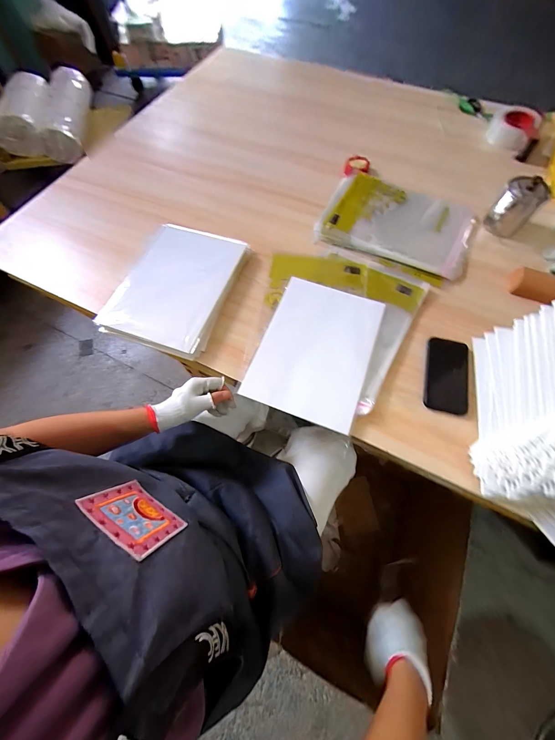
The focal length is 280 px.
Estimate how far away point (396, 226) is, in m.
0.639
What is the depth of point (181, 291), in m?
0.595
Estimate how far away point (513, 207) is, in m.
0.590
